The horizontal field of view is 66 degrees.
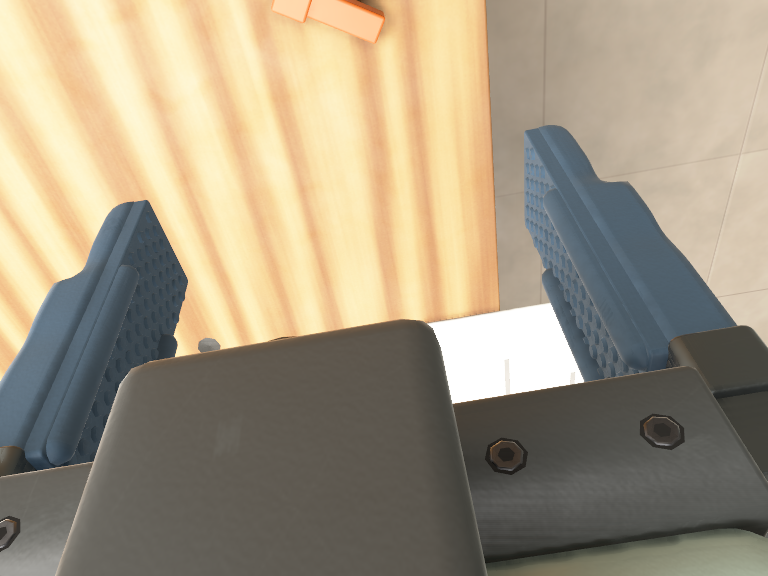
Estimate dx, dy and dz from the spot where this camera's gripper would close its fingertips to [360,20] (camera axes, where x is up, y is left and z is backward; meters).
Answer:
(0.147, 0.004, -0.216)

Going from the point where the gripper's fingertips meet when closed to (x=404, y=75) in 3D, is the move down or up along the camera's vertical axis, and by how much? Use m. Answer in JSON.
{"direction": "up", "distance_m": 0.127}

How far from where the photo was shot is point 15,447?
0.093 metres

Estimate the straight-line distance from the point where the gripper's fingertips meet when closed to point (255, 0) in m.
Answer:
0.279

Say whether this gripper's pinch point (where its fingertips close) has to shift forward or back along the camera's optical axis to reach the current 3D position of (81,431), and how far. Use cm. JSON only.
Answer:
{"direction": "back", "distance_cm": 5.7}

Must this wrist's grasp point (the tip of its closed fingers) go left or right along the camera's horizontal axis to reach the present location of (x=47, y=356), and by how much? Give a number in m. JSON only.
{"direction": "left", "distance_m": 0.051}

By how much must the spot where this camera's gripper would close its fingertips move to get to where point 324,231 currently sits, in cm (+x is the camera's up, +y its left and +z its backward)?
(2.6, 3.9, -33.5)

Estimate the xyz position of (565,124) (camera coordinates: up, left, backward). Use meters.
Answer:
(0.348, -0.387, -1.265)

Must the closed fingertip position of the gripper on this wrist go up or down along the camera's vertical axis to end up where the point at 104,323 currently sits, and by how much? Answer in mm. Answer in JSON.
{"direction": "down", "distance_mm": 27}

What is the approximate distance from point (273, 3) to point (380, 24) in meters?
0.067

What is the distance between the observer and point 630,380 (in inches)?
2.89

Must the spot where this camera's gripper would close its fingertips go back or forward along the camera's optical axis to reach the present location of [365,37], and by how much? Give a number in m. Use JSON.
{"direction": "forward", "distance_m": 0.223}

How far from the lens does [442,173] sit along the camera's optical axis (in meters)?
0.464

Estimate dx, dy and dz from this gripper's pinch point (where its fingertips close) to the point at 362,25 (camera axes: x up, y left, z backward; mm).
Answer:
(145, 3, -218)

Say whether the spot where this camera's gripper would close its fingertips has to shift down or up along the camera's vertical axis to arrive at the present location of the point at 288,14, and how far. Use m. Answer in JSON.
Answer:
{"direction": "up", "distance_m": 0.148}

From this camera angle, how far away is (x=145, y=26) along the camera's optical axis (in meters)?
0.379

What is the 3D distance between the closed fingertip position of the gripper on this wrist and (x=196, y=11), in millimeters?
288

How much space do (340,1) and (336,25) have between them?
1.4cm

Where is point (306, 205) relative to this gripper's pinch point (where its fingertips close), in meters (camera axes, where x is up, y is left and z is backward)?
(0.045, 0.051, -0.317)

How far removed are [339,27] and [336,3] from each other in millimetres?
14
